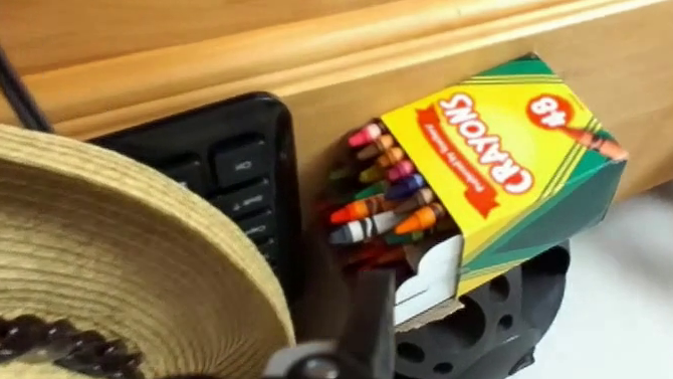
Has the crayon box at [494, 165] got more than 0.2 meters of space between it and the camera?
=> Yes
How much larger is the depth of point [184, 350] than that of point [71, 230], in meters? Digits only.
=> 0.078
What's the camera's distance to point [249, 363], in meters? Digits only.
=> 0.352
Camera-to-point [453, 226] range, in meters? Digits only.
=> 0.307
